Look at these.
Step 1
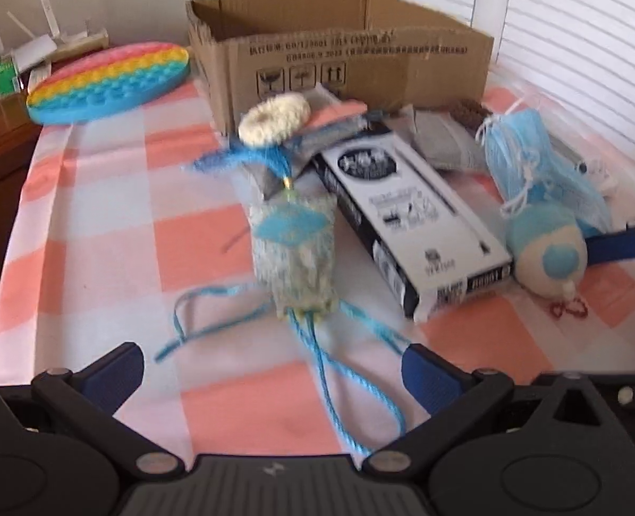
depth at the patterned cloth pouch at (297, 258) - 17.9 cm.
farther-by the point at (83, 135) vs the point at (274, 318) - 11.0 cm.
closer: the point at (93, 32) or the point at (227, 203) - The point at (227, 203).
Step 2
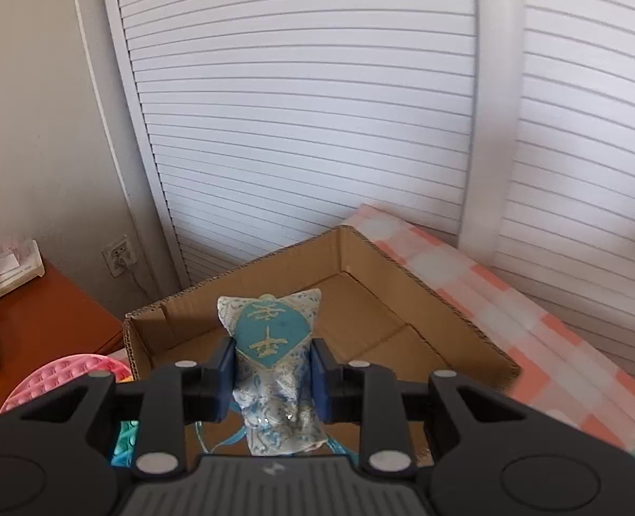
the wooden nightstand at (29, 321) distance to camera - 50.1 cm.
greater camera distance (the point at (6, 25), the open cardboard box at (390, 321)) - The point at (6, 25).
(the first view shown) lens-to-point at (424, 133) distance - 27.6 cm.
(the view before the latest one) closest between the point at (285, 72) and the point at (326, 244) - The point at (326, 244).
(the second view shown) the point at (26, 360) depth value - 44.0 cm.
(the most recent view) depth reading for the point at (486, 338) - 29.2 cm.
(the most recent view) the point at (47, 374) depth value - 34.9 cm.
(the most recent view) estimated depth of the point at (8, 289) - 54.8 cm.
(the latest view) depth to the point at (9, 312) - 51.5 cm.
